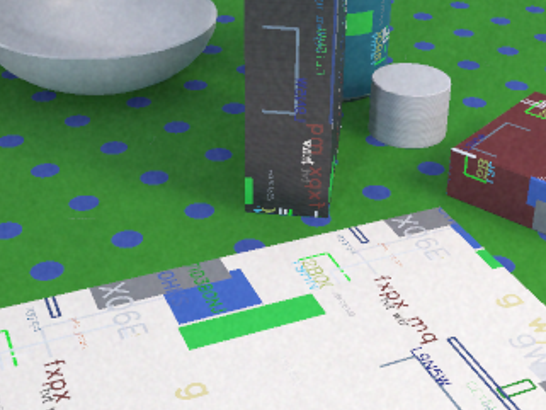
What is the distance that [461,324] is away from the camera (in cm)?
38.9

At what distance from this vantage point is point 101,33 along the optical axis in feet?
2.049

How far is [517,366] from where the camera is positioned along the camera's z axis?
1.208 ft

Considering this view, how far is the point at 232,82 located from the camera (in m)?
0.582

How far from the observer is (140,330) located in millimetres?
385

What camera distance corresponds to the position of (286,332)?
15.15 inches

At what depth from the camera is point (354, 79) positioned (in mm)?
549

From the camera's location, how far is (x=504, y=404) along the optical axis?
1.153 feet

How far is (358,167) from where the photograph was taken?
49.6cm
